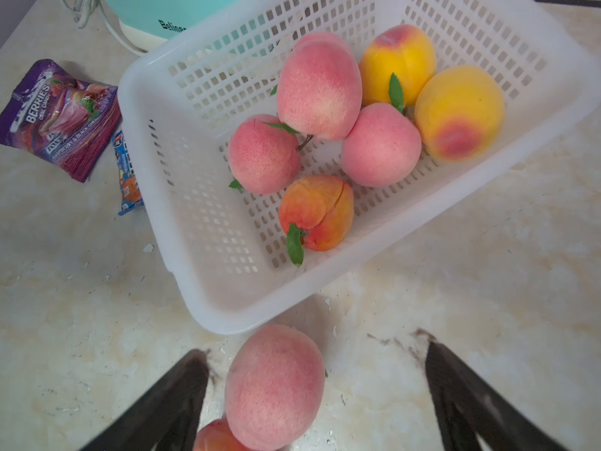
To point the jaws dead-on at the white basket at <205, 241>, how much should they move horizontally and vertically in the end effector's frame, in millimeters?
Left: 97 mm and down: 27 mm

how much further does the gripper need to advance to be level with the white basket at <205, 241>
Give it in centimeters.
12.4 cm

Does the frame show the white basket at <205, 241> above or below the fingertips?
Above

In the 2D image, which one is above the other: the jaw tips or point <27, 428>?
The jaw tips

